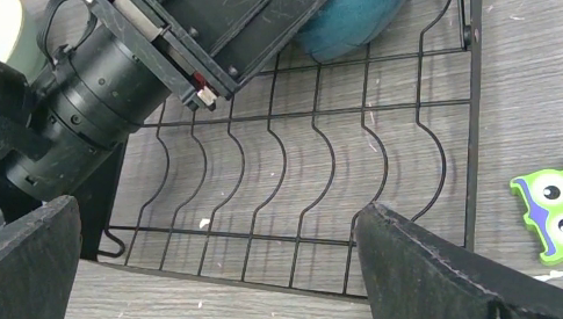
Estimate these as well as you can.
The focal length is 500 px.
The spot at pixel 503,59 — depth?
I'd estimate 33.9 cm.
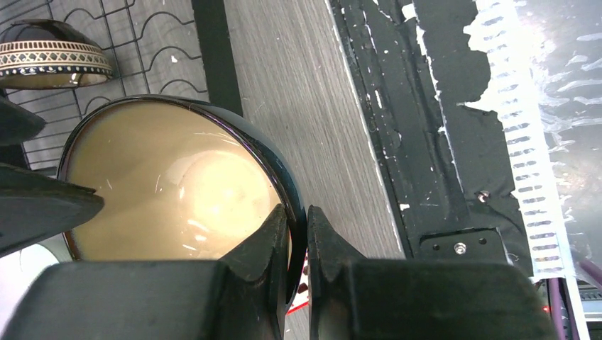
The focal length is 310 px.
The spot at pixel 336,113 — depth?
I'd estimate 30.8 cm.
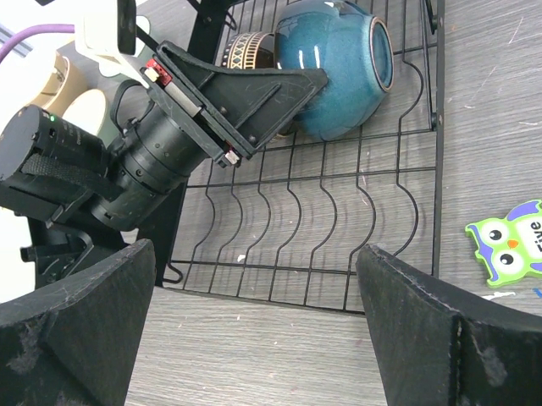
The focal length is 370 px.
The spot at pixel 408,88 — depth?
I'd estimate 36.1 cm.
